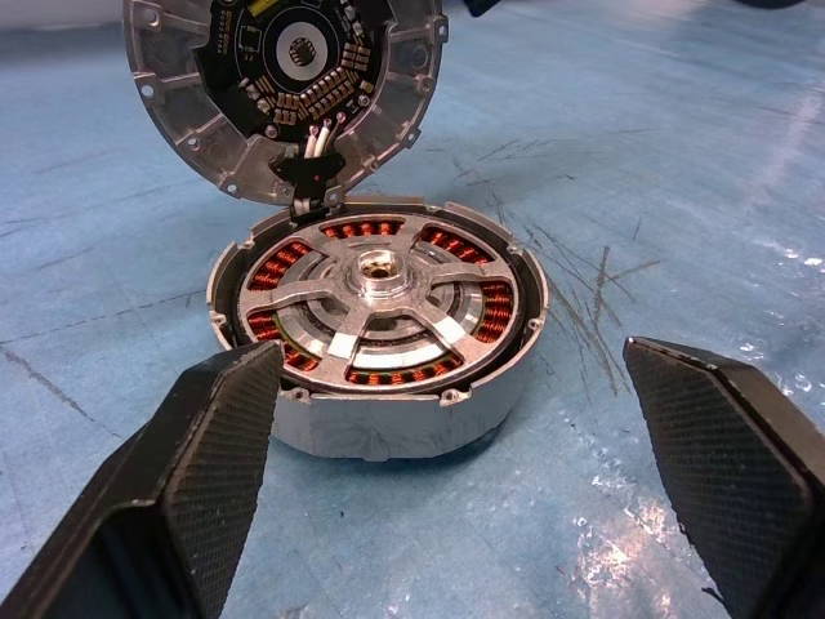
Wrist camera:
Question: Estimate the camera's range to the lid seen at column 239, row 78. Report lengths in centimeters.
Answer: 14 centimeters

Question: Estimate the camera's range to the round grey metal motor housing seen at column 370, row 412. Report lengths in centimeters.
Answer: 11 centimeters

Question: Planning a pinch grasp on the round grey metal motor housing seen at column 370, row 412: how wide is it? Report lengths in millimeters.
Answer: 84 millimeters

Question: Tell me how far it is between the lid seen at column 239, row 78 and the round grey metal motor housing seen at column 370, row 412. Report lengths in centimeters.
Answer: 10 centimeters

